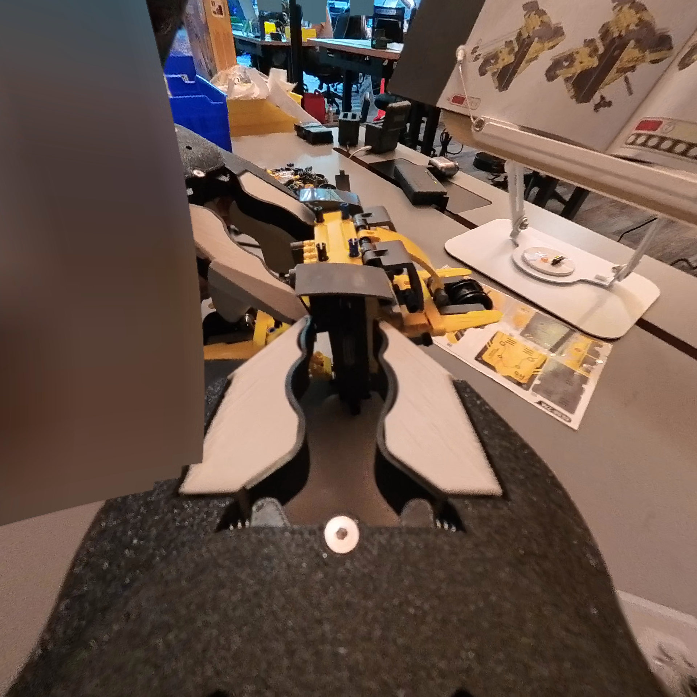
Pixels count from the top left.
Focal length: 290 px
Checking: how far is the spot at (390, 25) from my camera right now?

About 366.6 centimetres

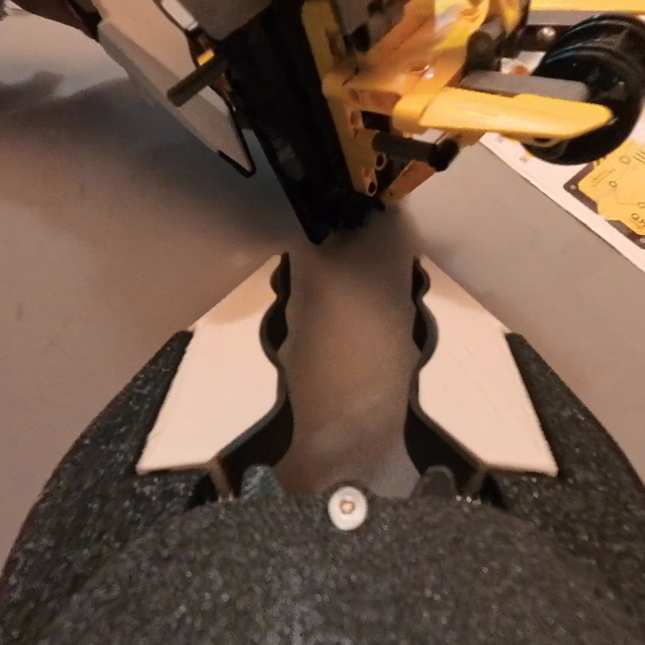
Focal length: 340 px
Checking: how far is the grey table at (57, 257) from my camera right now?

About 19.6 centimetres

